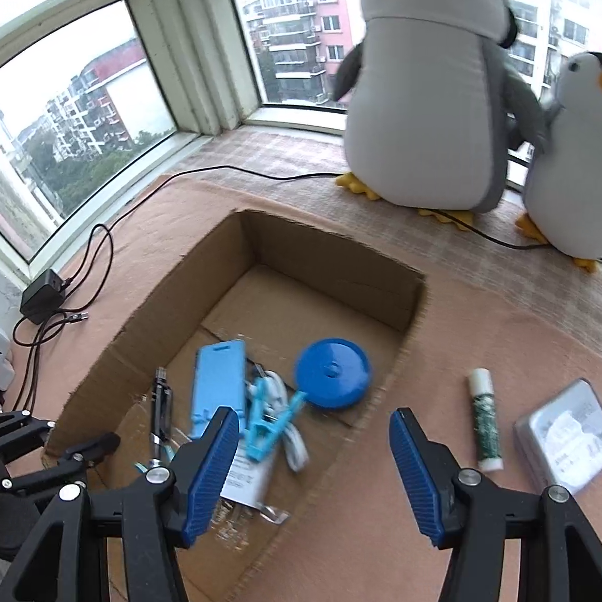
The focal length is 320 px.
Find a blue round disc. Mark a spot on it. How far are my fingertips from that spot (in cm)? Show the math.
Where the fingertips would meet: pixel (316, 419), depth ≈ 12.9 cm
Blue round disc: pixel (332, 370), depth ≈ 21.0 cm
Forward = object depth − fingertip depth = 21.0 − 12.9 = 8.1 cm
Right of the fingertips ≈ 1.2 cm
Down from the fingertips ≈ -1.1 cm
Straight-line distance = √(forward² + right² + down²) = √(8.1² + 1.2² + (-1.1)²) = 8.3 cm
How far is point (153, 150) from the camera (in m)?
0.448
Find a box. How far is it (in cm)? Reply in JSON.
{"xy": [272, 282], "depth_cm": 27.4}
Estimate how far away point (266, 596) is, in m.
0.157
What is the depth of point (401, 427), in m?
0.099
